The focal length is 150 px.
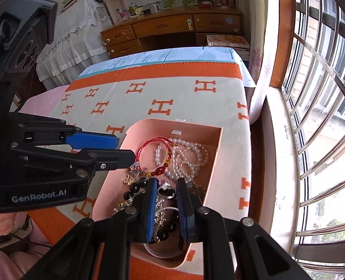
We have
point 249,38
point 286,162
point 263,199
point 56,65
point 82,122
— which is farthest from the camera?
point 56,65

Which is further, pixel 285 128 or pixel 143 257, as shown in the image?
pixel 285 128

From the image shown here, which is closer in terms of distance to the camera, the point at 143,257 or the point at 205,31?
the point at 143,257

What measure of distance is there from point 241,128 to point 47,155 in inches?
10.07

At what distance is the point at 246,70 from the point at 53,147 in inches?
27.45

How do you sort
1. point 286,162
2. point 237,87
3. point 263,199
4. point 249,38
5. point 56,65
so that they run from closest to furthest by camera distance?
point 237,87, point 286,162, point 263,199, point 249,38, point 56,65

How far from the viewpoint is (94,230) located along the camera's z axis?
0.061 metres

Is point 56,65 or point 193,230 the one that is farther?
point 56,65

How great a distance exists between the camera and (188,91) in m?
0.309

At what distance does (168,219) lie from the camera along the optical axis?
0.171 m

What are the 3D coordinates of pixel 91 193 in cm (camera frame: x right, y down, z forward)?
(-14.3, 9.3, 22.0)

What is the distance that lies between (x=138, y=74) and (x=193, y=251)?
0.439 m

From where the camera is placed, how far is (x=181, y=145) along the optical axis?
0.761 feet

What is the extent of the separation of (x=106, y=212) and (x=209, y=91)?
0.965 ft

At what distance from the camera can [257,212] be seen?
1.977ft

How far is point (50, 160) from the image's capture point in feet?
0.220

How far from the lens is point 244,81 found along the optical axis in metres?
0.504

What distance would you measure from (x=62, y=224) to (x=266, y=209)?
0.717m

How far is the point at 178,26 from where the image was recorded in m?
0.853

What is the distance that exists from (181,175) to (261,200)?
65.3 cm

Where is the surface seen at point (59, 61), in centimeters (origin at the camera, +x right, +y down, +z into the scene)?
(-133.5, -95.9, 119.7)

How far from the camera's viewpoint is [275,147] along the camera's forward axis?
556 mm

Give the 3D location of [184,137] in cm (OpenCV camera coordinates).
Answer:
(1.8, -0.3, 22.6)
